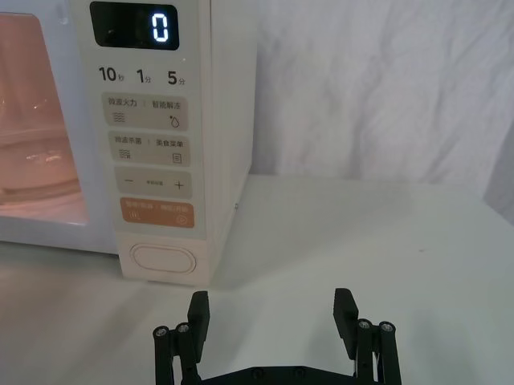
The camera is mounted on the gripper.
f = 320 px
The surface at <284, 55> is 18 centimeters above the table.
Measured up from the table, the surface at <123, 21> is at 22 centimeters.
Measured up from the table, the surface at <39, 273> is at 0 centimeters.
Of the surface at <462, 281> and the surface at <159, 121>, the surface at <462, 281> is lower.
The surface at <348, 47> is 20 centimeters above the table.
